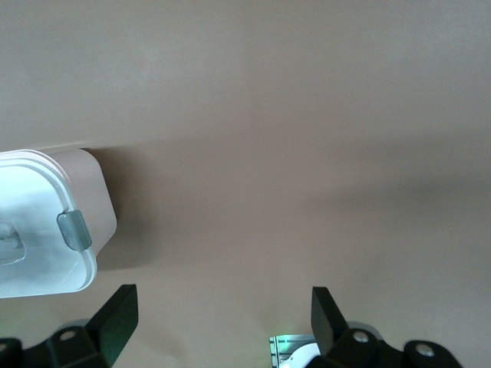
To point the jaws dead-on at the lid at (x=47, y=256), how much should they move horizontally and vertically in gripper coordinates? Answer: Left 0.311 m / down 0.092 m
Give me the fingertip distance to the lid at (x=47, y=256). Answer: Approx. 0.448 m
